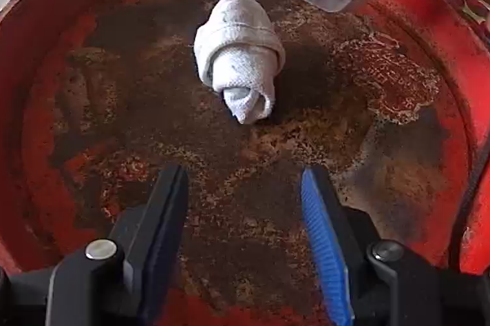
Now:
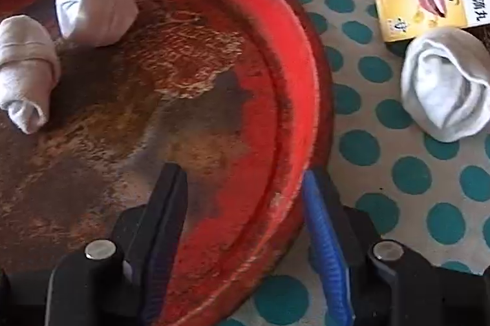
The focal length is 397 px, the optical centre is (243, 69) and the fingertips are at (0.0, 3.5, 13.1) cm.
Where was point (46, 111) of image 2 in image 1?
[272, 105]
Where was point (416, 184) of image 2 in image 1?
out of view
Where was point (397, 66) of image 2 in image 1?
out of view
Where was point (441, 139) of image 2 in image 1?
out of view
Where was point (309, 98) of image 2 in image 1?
out of view
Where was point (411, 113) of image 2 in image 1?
out of view
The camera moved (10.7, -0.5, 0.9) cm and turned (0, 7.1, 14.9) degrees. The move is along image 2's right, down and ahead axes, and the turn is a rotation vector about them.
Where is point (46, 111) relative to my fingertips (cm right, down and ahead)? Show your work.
Same point in image 1: (272, 105)
Lens distortion: too large to triangulate
Depth by eye ≈ 20.8 cm
Right of the camera ≈ -11.3 cm
Down from the camera ≈ 2.4 cm
Offset = (right, down, depth) - fingertips = (-11.3, 2.4, 20.8) - (0.0, 3.5, 13.1) = (-11.3, -1.1, 7.7) cm
Would closing now pinch that exact spot? no
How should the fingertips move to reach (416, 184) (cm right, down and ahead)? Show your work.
Same point in image 1: out of view, so can't triangulate
Depth by eye ≈ 19.9 cm
Right of the camera ≈ 9.6 cm
Down from the camera ≈ 6.4 cm
Offset = (right, down, depth) - fingertips = (9.6, 6.4, 19.9) - (0.0, 3.5, 13.1) = (9.6, 2.9, 6.8) cm
Would closing now pinch that exact spot? no
